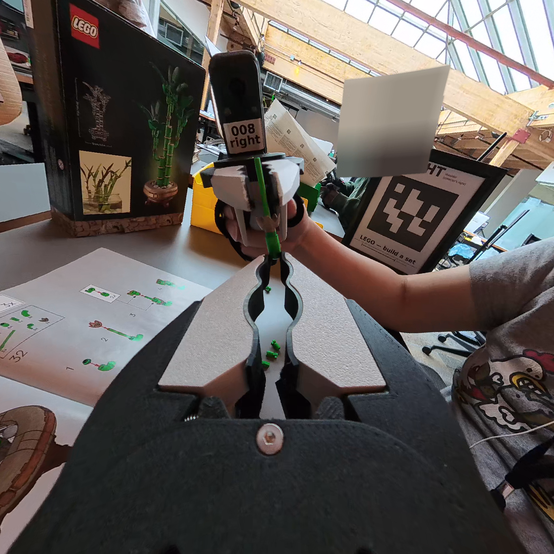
- Depth ordering question: the point at (166,269) in front of the point at (215,13) relative to the camera? Answer yes or no.
- yes
- Is the point at (447,340) less than 4.6 m out from the lens? Answer yes or no.
- yes
- checking depth order, the point at (534,205) or the point at (286,198) nearer the camera?
- The point at (286,198), by the look of it.
- I wonder if the point at (545,134) is further away from the camera than the point at (470,374). Answer yes or no.
- yes
